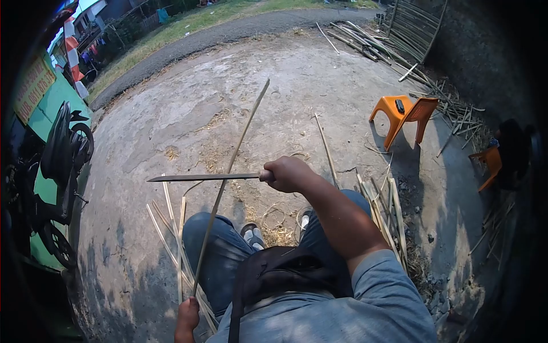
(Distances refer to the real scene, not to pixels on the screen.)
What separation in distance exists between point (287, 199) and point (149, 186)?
2.748 feet

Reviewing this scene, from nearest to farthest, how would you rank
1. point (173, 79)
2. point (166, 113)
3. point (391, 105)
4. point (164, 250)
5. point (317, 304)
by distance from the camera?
point (317, 304)
point (164, 250)
point (391, 105)
point (166, 113)
point (173, 79)

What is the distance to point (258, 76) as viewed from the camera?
4.262 feet

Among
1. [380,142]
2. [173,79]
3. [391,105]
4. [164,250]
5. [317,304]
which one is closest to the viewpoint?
[317,304]

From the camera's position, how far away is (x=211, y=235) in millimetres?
421

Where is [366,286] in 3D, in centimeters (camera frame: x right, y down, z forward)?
(16.3, 19.9, 23.6)

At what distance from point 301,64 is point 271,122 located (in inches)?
30.28

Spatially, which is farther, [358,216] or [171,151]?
[171,151]

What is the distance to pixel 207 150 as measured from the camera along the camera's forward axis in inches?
39.17

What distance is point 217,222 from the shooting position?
0.46 m

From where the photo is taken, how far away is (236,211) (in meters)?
0.84

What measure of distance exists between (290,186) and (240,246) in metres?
0.23

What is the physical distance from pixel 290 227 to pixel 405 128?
42.21 inches

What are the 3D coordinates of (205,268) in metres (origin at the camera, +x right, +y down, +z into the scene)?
(-0.185, 0.247, 0.389)

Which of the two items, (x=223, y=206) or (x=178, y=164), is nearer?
(x=223, y=206)

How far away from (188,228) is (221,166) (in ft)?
1.78

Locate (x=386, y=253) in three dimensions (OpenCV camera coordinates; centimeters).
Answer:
(21.9, 15.5, 26.9)

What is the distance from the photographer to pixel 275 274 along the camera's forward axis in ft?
0.95

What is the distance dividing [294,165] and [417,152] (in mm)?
1051

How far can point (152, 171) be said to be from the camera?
36.92 inches

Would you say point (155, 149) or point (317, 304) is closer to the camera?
point (317, 304)

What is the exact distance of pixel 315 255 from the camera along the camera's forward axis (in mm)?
390

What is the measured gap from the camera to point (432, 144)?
908 mm
